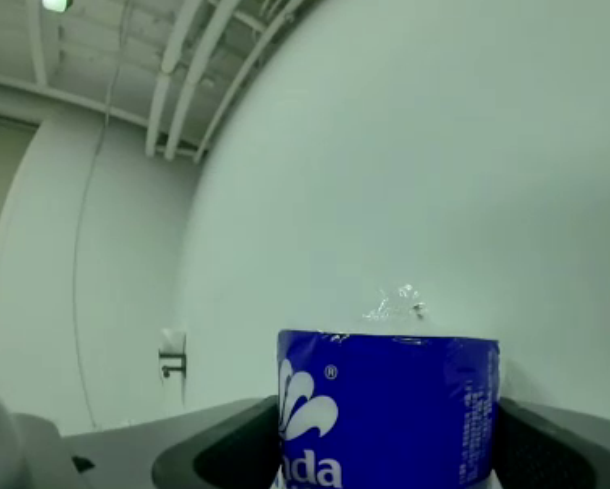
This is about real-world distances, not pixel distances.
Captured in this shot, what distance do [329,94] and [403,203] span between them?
0.953 ft

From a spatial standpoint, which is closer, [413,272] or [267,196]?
[413,272]

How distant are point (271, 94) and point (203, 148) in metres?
1.486

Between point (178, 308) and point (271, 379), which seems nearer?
point (271, 379)

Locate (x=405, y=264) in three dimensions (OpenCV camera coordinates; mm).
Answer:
(71, 14, 164)

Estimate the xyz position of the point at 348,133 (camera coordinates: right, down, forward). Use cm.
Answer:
(4.6, -13.4, 28.6)

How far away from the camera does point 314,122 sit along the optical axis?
1.261 feet

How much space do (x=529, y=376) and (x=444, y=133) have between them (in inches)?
7.08

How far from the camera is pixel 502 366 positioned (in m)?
0.088

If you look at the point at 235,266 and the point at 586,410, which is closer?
the point at 586,410

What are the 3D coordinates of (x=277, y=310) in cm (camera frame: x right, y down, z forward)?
(-3.8, 8.4, 32.0)

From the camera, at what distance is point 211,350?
0.588m

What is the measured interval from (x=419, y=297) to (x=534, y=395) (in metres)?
0.092

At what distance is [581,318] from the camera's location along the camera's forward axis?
2.41 inches

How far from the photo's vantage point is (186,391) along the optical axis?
880 mm

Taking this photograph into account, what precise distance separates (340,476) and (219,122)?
2065 millimetres

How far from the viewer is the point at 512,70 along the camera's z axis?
0.123 metres

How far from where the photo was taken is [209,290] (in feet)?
2.347

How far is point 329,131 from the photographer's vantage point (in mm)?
330

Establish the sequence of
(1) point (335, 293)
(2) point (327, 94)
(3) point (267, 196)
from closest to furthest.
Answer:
1. (1) point (335, 293)
2. (2) point (327, 94)
3. (3) point (267, 196)

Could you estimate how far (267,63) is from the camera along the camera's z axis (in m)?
1.206

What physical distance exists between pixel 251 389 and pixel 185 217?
214.8 cm

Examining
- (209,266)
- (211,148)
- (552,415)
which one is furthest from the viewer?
(211,148)
